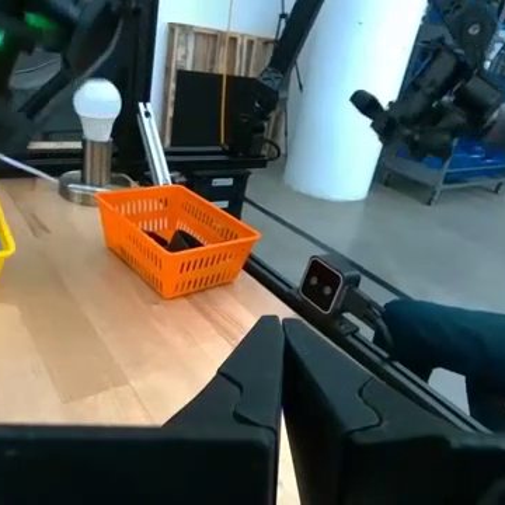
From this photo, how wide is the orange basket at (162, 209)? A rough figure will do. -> 18 centimetres
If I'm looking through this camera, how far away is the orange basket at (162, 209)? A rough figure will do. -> 55 centimetres
